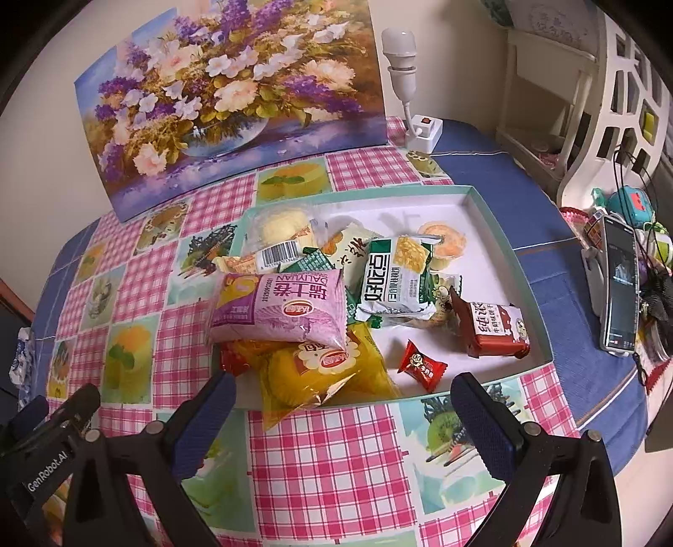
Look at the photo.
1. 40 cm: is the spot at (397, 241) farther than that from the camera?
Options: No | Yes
No
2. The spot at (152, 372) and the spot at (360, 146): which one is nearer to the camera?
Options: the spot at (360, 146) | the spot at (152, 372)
the spot at (152, 372)
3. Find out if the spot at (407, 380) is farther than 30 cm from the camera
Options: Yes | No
No
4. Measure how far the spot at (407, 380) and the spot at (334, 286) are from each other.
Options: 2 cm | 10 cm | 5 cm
10 cm
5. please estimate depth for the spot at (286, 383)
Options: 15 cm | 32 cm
15 cm
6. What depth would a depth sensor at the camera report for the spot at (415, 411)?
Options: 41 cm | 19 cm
19 cm
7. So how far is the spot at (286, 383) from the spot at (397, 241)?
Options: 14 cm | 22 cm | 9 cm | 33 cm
14 cm
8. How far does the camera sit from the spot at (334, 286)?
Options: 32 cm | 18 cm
18 cm
